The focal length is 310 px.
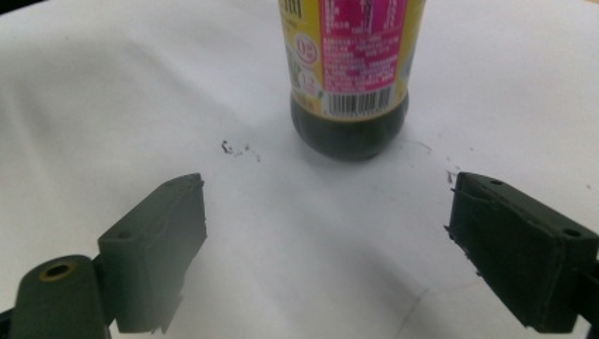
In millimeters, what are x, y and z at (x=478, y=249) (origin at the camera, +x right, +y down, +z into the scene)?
(49, 22, 84)

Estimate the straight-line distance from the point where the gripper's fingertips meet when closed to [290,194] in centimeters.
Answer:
5.3

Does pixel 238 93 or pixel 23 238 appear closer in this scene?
pixel 23 238

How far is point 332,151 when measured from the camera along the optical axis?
16.2cm

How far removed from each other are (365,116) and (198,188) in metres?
0.091

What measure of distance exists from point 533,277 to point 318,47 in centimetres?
9.9

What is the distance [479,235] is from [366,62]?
7.4 centimetres

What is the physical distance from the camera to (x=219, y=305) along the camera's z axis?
0.132 metres

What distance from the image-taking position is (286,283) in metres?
0.135

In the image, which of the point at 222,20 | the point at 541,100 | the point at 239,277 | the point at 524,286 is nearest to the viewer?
the point at 524,286

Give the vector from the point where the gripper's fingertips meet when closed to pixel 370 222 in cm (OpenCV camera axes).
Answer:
(2.6, 1.7, 3.6)

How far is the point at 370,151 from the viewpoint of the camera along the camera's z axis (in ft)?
0.529

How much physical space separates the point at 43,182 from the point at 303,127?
16.5 cm

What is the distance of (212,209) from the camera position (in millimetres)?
163

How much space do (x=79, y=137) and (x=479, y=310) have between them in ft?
0.829

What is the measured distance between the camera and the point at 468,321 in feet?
0.389

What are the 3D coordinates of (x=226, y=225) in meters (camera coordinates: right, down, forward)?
(-0.036, 0.028, 0.156)

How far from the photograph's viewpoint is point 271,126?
0.197 meters

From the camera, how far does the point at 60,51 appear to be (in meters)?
0.291

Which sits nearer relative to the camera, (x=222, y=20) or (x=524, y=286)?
(x=524, y=286)

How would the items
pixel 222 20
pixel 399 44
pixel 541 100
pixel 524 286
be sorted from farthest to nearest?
pixel 222 20
pixel 541 100
pixel 399 44
pixel 524 286

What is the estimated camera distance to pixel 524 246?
6.9cm

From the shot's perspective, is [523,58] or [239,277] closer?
[239,277]

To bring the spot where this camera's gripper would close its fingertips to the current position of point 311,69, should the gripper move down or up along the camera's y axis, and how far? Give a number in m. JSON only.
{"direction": "up", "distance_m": 0.051}

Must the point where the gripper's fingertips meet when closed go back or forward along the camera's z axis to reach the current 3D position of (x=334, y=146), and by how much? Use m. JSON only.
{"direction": "forward", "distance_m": 0.045}

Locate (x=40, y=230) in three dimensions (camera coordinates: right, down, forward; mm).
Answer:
(-141, 33, 166)
